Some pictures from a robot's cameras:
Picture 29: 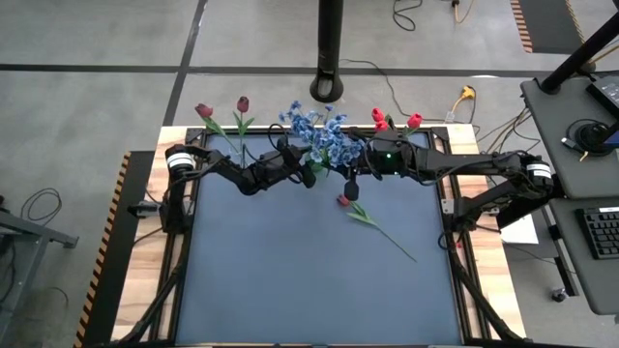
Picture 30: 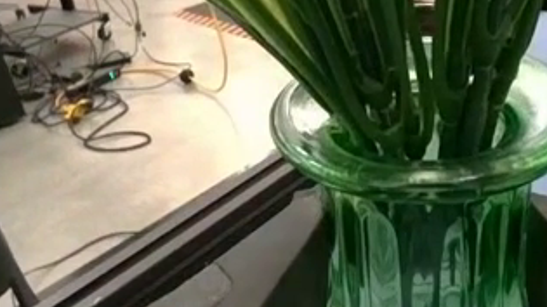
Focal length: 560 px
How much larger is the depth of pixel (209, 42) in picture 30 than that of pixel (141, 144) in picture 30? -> 0.83 m
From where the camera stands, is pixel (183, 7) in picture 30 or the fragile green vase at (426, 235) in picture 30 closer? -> the fragile green vase at (426, 235) in picture 30
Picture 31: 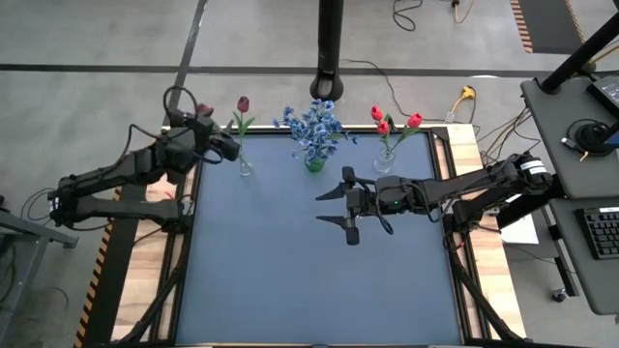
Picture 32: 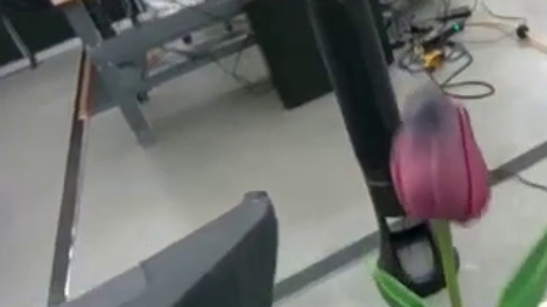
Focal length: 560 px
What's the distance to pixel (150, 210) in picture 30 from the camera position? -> 1.84 m
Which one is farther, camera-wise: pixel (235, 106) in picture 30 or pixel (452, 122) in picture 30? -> pixel (235, 106) in picture 30
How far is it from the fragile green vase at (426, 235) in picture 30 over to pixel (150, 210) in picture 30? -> 1.81 m
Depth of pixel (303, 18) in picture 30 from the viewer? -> 0.07 m
